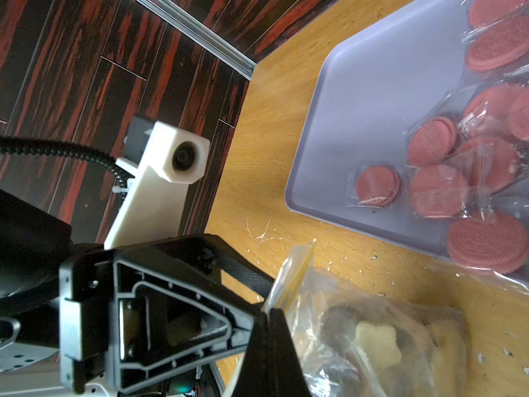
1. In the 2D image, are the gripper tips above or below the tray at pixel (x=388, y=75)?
below
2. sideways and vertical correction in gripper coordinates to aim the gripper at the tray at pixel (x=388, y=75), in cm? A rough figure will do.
right: 16 centimetres, then up: 9 centimetres
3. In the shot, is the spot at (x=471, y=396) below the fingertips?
yes
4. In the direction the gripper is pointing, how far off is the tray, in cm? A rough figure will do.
26 centimetres
